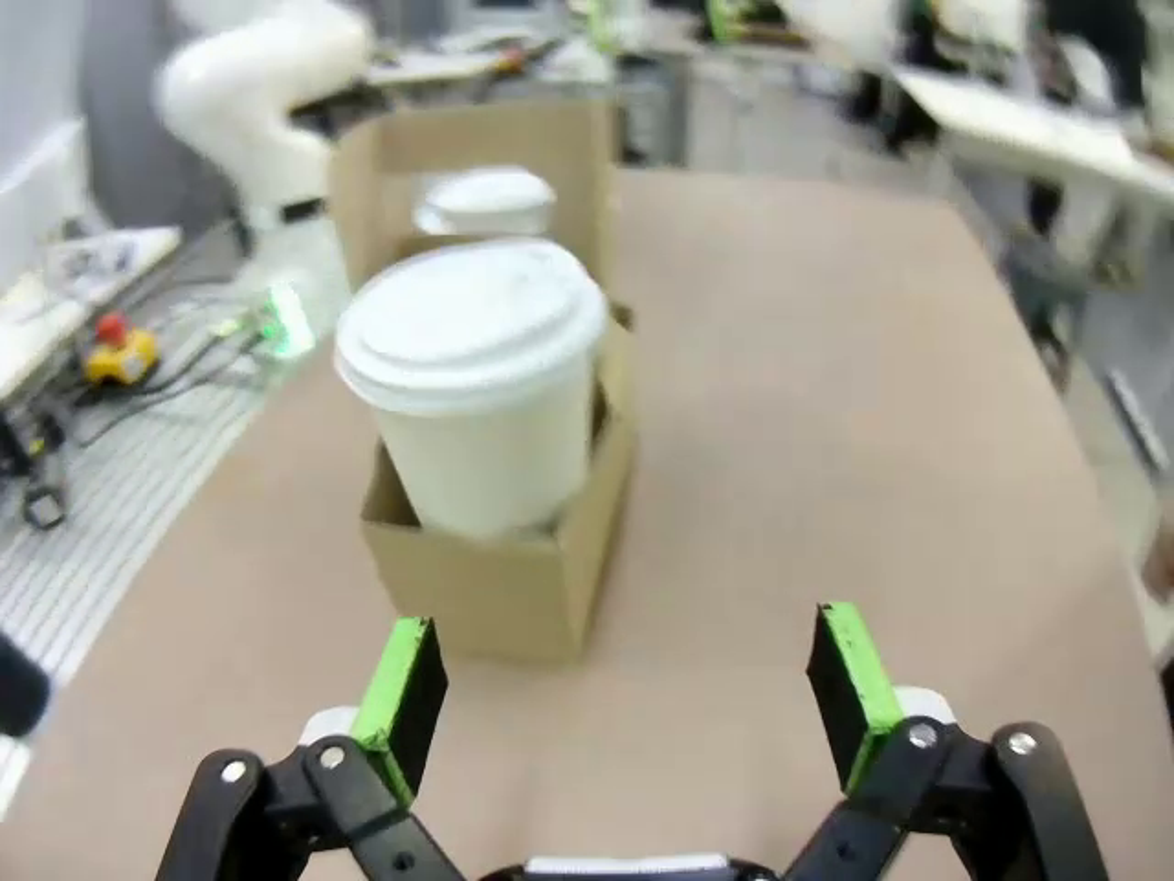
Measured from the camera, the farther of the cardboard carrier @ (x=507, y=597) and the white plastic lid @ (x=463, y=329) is the cardboard carrier.
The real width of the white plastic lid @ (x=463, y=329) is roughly 0.086 metres.
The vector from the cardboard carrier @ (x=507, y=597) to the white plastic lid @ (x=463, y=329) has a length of 0.118 metres.
